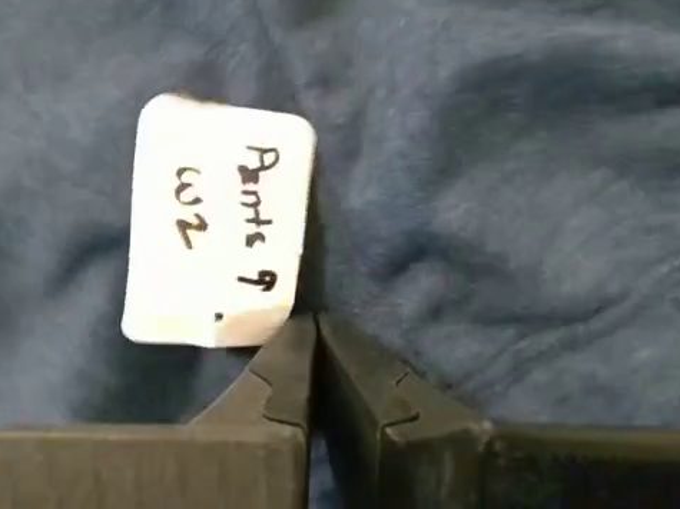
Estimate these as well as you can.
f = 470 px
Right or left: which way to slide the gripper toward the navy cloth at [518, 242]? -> Pretty sure it's right.
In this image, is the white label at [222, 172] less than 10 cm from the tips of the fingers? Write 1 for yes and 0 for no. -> 1
